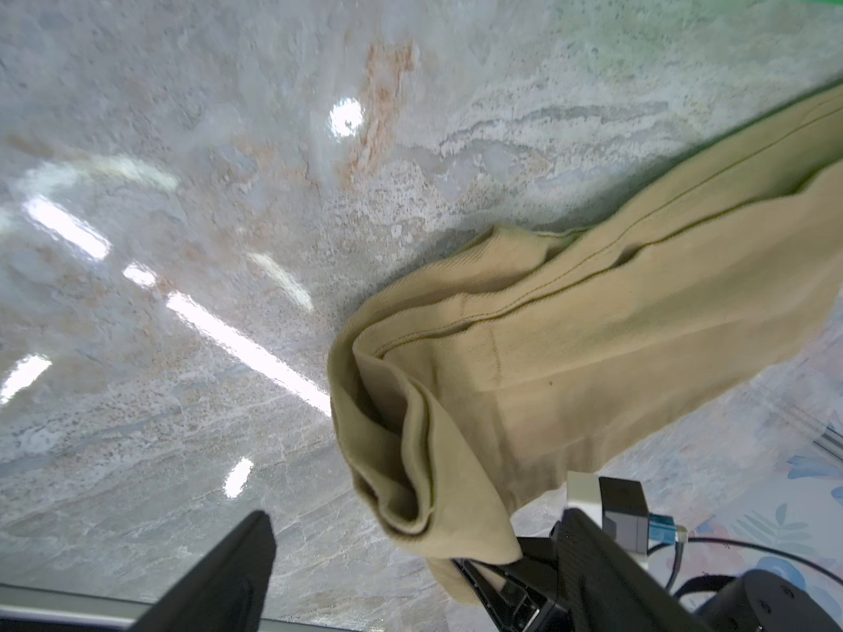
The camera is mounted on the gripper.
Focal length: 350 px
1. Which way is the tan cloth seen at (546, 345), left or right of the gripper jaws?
right
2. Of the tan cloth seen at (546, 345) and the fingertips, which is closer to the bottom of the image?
the fingertips
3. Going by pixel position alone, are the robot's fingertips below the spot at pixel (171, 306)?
yes
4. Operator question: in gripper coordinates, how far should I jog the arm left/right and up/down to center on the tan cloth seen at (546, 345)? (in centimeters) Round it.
right 8 cm; down 3 cm
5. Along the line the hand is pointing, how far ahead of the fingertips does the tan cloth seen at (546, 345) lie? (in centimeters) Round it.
13 cm
